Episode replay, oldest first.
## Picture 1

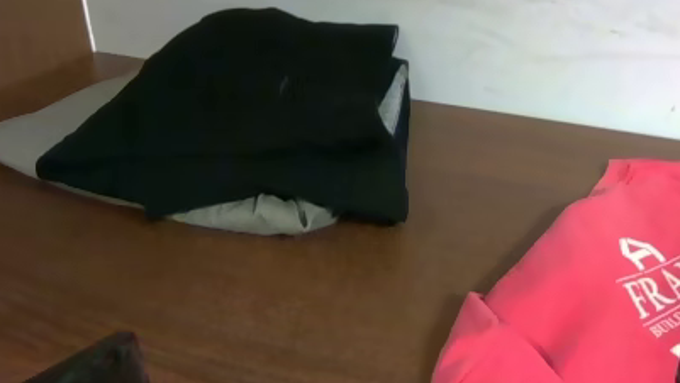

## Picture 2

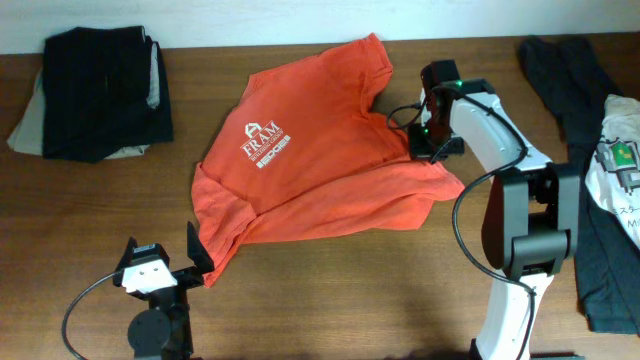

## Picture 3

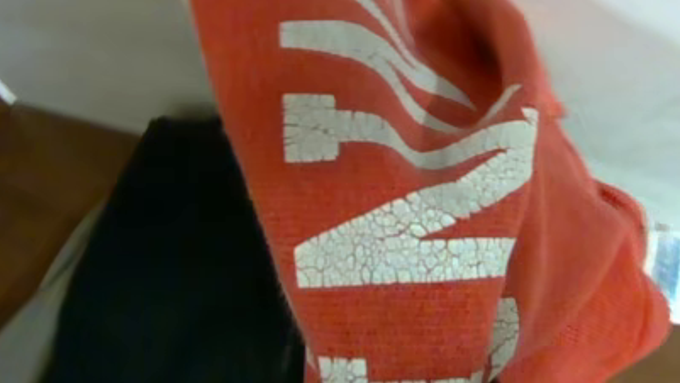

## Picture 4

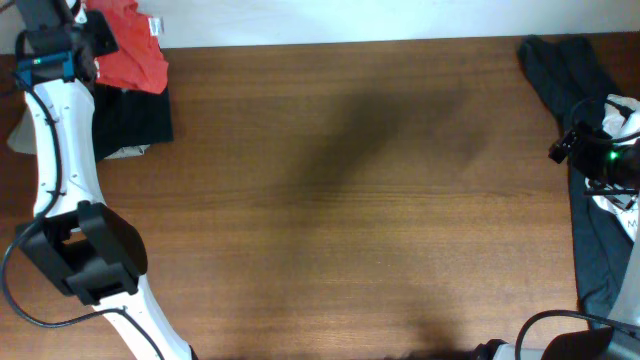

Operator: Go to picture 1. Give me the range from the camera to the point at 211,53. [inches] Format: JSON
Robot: {"result_in": 22.2}
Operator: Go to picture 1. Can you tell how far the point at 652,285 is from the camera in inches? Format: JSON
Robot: {"result_in": 14.0}
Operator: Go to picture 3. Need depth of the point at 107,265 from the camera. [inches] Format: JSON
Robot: {"result_in": 14.0}
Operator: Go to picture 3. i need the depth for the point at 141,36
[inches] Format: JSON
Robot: {"result_in": 13.9}
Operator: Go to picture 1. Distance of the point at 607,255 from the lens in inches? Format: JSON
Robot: {"result_in": 15.1}
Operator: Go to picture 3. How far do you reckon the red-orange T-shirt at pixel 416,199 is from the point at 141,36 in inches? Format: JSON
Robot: {"result_in": 12.6}
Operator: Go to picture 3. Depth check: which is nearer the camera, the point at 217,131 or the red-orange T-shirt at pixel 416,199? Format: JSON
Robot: {"result": "red-orange T-shirt at pixel 416,199"}
